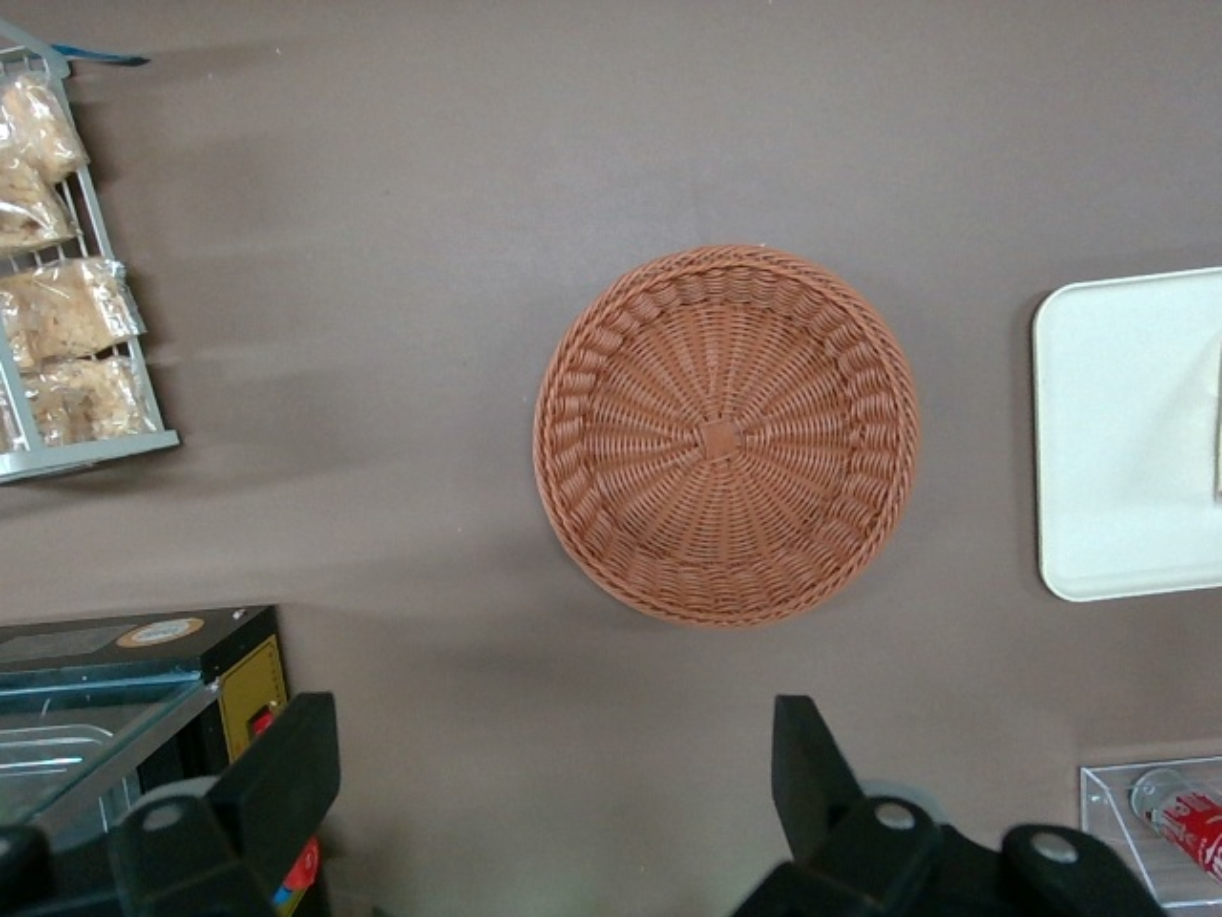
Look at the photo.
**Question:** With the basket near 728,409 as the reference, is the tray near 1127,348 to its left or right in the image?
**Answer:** Right.

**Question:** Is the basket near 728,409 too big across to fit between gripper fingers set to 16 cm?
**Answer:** Yes.

